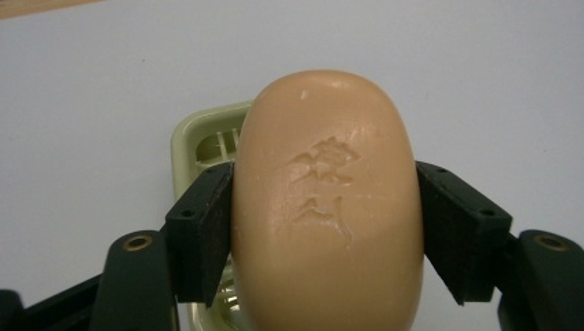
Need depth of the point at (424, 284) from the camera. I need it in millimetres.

153mm

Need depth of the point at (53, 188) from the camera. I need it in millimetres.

178mm

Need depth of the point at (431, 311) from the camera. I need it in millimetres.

147mm

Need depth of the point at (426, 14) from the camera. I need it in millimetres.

257mm

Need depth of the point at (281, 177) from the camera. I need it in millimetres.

77mm

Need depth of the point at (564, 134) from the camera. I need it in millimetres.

198mm

